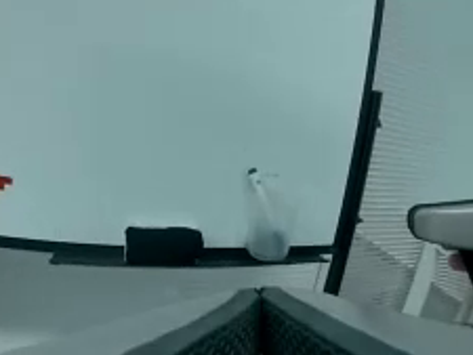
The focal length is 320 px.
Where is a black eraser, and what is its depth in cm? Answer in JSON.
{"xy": [165, 242], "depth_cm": 46.4}
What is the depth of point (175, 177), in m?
0.48
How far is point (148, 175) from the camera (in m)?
0.47
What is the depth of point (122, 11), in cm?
42.0
